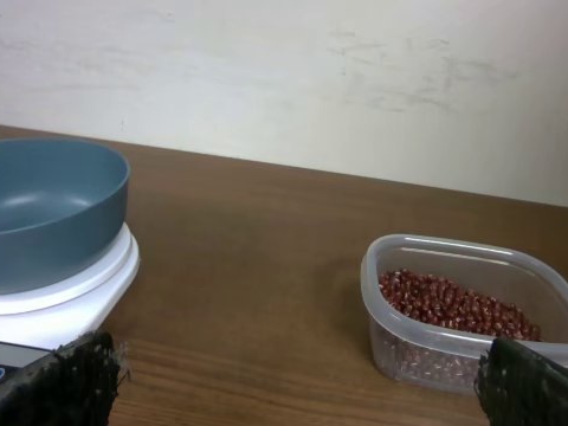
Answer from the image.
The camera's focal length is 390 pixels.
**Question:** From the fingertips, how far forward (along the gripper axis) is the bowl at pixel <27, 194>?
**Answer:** Looks like 25.9 cm.

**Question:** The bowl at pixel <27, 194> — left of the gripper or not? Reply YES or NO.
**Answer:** YES.

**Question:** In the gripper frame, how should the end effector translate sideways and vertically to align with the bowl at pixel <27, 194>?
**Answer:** Go 26.2 cm left and 6.2 cm down.

